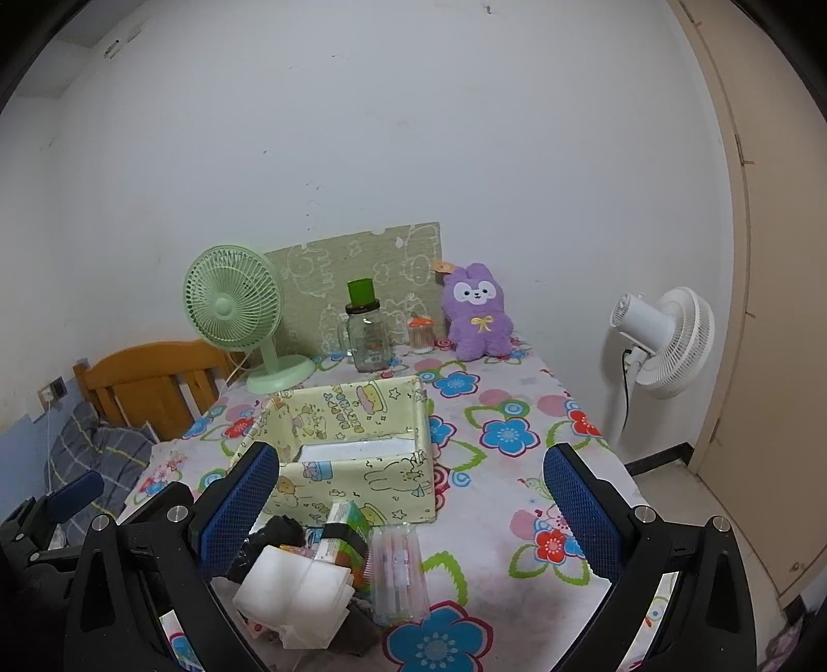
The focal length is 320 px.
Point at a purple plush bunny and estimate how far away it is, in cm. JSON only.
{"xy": [480, 330], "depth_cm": 62.3}
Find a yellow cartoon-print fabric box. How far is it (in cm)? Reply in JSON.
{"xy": [392, 488], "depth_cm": 26.7}
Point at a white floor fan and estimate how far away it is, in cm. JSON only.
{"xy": [670, 334], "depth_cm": 56.3}
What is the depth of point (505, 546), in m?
0.250
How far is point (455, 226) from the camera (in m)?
0.685
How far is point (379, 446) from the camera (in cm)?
40.2
